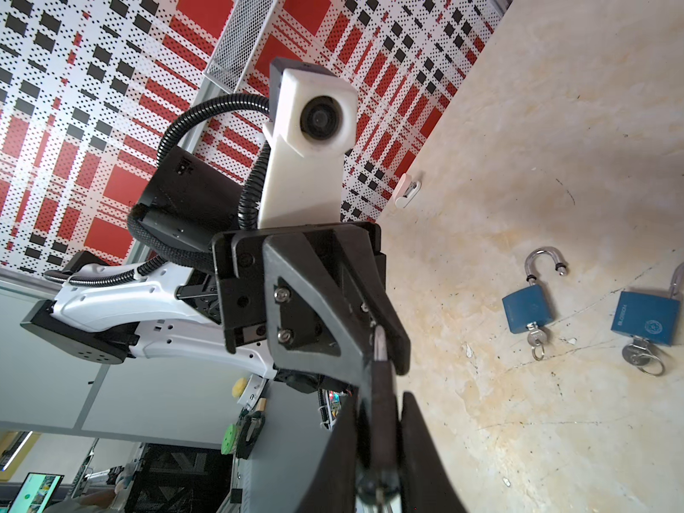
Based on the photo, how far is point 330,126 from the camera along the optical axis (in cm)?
13.9

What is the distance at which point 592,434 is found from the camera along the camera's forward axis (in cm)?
22.2

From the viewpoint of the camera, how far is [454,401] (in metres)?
0.35

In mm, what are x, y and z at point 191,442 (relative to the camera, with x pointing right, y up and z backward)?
(-467, -549, -979)

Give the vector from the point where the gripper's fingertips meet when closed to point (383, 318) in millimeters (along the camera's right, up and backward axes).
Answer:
(7, 25, -21)

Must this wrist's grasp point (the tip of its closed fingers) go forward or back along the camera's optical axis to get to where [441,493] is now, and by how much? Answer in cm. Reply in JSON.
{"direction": "back", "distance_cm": 3.8}

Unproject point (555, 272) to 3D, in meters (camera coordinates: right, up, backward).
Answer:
(0.238, -0.016, -0.294)

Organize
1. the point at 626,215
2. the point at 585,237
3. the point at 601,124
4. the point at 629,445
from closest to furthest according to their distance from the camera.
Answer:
the point at 629,445 < the point at 626,215 < the point at 585,237 < the point at 601,124

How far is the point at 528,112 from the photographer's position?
411 millimetres

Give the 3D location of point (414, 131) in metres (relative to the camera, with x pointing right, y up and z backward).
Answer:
(0.187, 0.294, -0.704)

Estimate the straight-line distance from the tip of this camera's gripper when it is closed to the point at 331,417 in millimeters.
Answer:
508

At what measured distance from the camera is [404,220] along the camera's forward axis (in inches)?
23.65

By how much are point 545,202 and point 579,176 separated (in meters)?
0.04

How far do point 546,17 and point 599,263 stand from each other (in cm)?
45.6

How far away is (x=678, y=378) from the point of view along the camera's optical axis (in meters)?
0.19

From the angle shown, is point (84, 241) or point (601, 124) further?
point (84, 241)

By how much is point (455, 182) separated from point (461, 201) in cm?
5.1

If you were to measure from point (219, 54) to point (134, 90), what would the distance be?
0.18 m

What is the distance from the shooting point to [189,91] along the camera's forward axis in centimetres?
59.0

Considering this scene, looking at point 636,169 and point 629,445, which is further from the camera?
point 636,169

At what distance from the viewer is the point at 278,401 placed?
0.78 metres

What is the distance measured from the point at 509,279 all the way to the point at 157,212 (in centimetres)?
36.1

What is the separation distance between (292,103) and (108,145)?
0.65 meters

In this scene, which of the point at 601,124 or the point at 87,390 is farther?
the point at 87,390

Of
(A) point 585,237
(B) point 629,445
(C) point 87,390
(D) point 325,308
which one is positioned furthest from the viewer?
(C) point 87,390

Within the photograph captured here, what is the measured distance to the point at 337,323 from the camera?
0.11 metres

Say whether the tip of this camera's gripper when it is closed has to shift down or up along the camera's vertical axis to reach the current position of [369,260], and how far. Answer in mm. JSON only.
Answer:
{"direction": "up", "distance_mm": 47}
